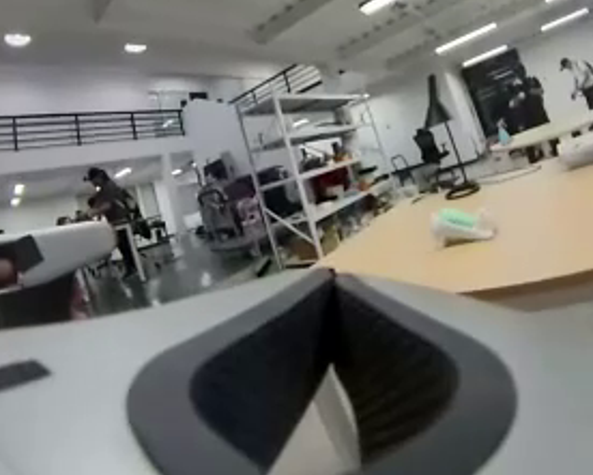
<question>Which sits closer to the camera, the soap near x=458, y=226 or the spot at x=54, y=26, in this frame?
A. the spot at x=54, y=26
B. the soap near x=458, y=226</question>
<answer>B</answer>
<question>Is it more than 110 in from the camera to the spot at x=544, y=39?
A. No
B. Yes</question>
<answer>B</answer>
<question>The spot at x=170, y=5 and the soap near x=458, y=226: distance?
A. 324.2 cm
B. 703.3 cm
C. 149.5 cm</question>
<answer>A</answer>
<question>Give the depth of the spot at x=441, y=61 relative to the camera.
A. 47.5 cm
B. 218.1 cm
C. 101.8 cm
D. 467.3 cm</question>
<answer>D</answer>
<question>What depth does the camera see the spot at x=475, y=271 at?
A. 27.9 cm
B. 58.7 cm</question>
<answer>B</answer>
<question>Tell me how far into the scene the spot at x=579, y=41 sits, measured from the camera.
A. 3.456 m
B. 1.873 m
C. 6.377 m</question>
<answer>A</answer>
